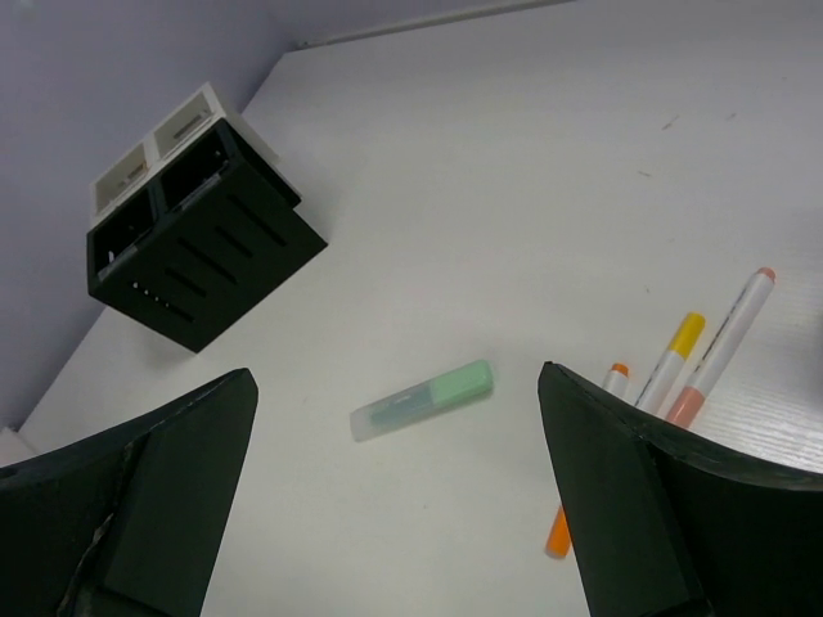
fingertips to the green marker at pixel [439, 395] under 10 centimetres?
no
